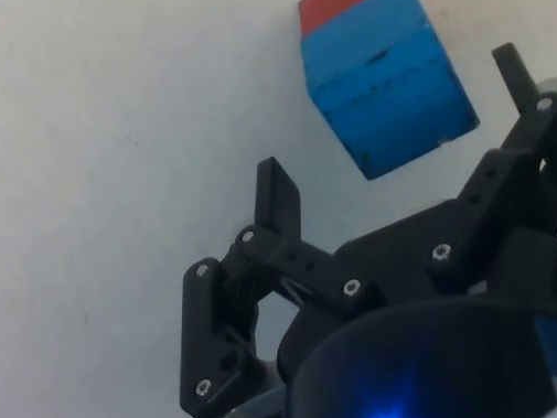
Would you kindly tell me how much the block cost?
I'm sorry, but I can't tell the block's price from a photo.
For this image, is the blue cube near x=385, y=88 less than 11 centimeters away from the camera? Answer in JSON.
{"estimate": false}
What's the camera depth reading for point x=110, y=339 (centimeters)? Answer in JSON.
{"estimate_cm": 46.7}
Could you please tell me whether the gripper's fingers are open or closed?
The gripper's fingers are open, with a gap between them.
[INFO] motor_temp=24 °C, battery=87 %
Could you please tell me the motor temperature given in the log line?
The log line gives the motor temperature as 24 °C.
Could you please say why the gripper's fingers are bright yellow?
They're actually black, not yellow.
